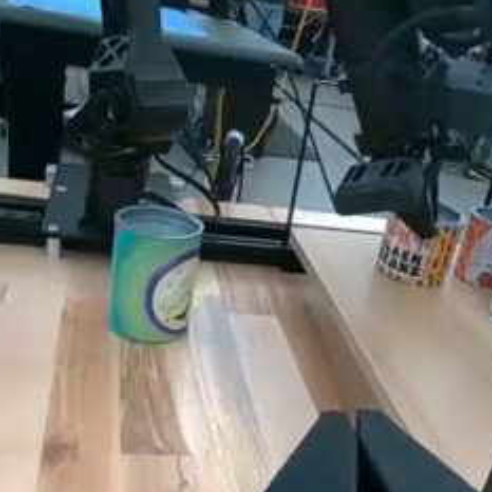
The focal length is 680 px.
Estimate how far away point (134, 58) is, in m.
0.553
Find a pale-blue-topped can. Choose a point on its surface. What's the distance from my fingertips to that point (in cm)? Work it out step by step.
Where the fingertips would meet: at (348, 442), depth ≈ 10.9 cm
Pale-blue-topped can: at (155, 252), depth ≈ 48.0 cm
Forward = object depth − fingertip depth = 48.0 − 10.9 = 37.1 cm
Right of the fingertips ≈ -10.1 cm
Down from the fingertips ≈ -7.1 cm
Straight-line distance = √(forward² + right² + down²) = √(37.1² + (-10.1)² + (-7.1)²) = 39.1 cm
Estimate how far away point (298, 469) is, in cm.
8.0
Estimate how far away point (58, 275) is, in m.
0.587
